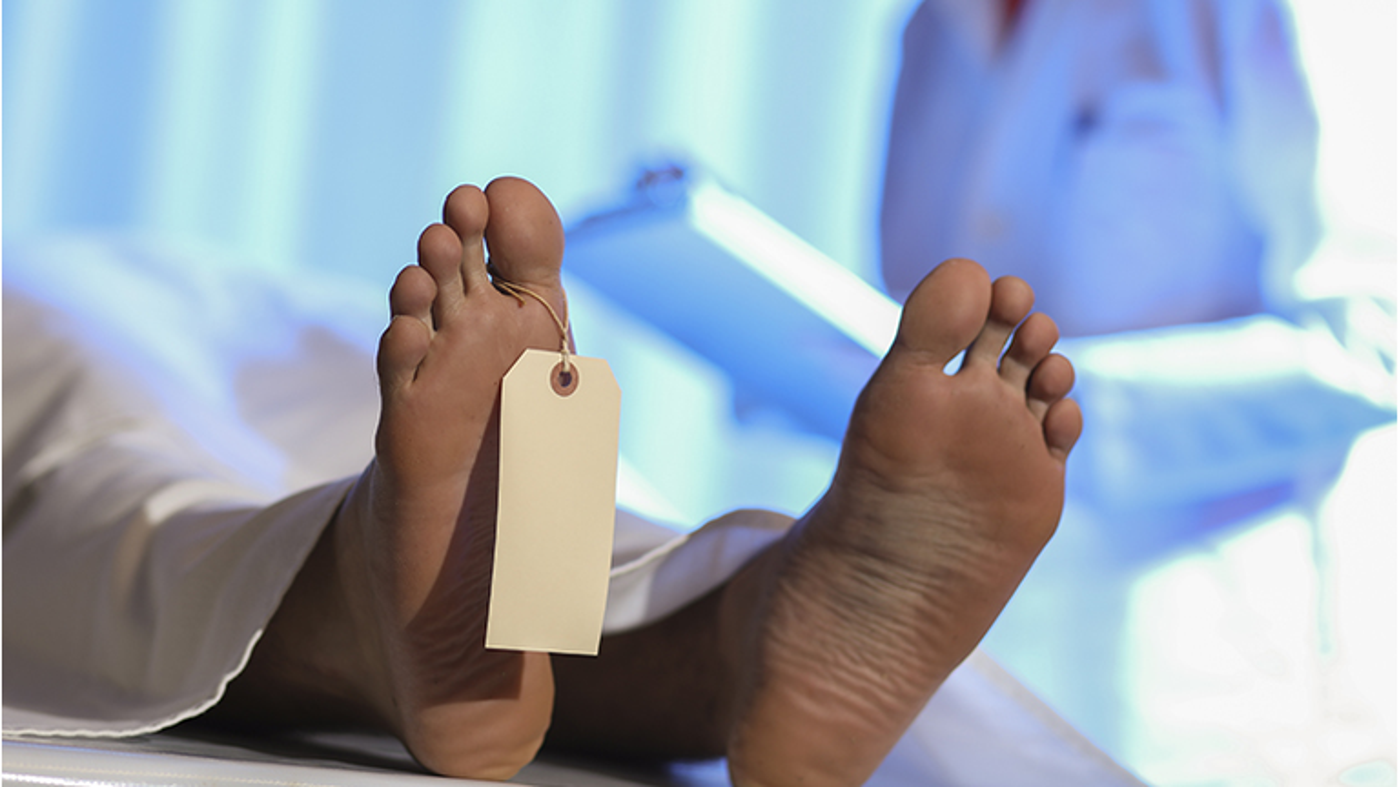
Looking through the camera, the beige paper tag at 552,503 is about 674 mm away.
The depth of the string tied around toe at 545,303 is 695 mm.
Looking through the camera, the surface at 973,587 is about 747 mm away.
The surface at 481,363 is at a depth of 676 mm.
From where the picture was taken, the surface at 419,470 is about 668 mm away.
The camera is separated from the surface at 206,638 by 748 mm.
